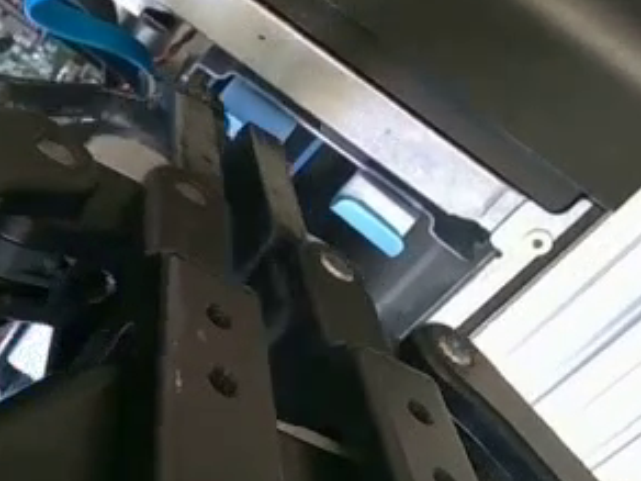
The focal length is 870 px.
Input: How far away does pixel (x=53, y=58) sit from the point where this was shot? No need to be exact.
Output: The depth is 32 cm.
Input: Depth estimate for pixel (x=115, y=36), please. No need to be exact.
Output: Roughly 21 cm from the viewpoint.
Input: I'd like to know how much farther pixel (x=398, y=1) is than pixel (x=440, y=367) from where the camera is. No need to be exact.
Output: Around 3 cm, I think.
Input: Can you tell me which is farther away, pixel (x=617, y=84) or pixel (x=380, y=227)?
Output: Pixel (x=380, y=227) is farther.
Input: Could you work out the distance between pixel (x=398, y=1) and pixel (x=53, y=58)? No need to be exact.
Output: Roughly 21 cm in a straight line.
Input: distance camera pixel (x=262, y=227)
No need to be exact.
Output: Its depth is about 13 cm.
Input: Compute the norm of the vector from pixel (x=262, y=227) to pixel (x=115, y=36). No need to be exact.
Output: 10 cm or so.
